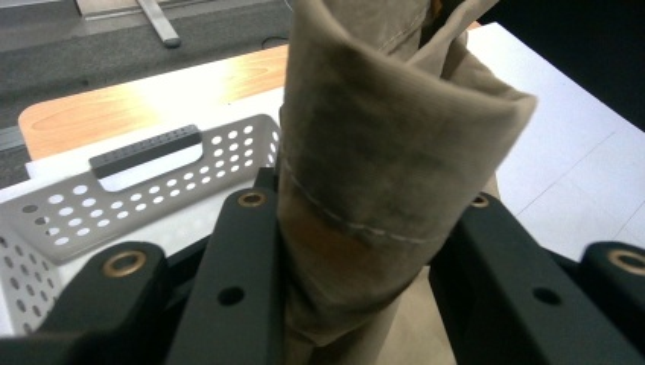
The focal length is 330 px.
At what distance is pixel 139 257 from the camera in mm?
64

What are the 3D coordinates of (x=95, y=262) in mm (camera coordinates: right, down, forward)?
(-43, 15, 62)

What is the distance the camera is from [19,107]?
1058 mm

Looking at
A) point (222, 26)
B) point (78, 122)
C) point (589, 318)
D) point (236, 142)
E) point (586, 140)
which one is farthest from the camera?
point (222, 26)

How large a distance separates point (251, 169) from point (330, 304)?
0.271 metres

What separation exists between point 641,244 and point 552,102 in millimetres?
250

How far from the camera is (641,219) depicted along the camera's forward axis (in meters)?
0.435

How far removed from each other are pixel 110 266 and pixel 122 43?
62.15 inches

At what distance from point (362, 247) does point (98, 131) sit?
392 mm

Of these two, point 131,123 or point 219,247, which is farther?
point 131,123

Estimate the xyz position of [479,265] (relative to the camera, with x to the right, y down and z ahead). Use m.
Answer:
(0.031, 0.016, 0.064)

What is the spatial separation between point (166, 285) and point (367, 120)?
0.167 feet

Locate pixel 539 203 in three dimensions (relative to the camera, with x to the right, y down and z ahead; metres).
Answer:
(0.277, 0.027, 0.415)

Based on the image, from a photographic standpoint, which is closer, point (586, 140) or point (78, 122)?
point (78, 122)

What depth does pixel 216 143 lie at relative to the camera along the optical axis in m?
0.279

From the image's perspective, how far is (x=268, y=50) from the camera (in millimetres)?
496

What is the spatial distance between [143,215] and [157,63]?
123.2 centimetres

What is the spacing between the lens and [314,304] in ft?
0.248

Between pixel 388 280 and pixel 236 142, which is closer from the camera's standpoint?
pixel 388 280

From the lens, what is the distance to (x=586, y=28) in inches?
25.49

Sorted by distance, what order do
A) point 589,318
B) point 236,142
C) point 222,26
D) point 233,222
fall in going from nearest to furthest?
point 589,318 < point 233,222 < point 236,142 < point 222,26

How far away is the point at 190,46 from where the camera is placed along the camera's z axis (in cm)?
139.9

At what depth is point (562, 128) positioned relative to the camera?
512 millimetres
